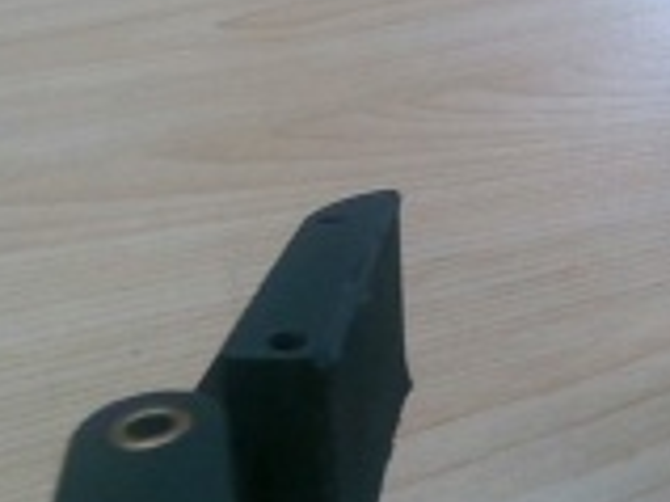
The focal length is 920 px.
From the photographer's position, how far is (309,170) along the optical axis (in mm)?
263

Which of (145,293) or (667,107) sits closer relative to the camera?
(145,293)

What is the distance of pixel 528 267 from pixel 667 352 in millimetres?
42

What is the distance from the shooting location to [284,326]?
3.10 inches

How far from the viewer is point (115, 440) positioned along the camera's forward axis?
0.233 feet

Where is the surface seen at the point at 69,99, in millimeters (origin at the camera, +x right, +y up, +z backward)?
(-77, 46, -292)

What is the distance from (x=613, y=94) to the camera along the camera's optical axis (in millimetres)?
270

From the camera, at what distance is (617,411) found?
205 millimetres

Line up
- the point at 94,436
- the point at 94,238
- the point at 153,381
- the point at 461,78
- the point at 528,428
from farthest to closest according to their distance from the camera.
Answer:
1. the point at 461,78
2. the point at 94,238
3. the point at 153,381
4. the point at 528,428
5. the point at 94,436

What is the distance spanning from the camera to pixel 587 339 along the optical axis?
0.218 meters

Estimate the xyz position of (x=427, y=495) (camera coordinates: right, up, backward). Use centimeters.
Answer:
(2.1, -5.3, -19.9)

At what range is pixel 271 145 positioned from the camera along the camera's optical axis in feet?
0.888

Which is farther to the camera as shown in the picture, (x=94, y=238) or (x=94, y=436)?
(x=94, y=238)

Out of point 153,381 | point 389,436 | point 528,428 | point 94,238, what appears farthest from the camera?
point 94,238

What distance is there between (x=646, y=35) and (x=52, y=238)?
0.188 metres

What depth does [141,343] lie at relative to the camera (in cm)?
23.3

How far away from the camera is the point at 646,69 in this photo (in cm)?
27.6

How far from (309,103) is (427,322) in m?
0.087

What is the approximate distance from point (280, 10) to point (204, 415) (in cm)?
25.5

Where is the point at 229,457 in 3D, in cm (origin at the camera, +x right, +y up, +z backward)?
(-0.7, -1.4, -6.7)

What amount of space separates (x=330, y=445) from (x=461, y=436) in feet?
0.449

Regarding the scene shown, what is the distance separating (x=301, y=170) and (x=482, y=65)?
0.069 m

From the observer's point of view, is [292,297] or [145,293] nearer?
[292,297]
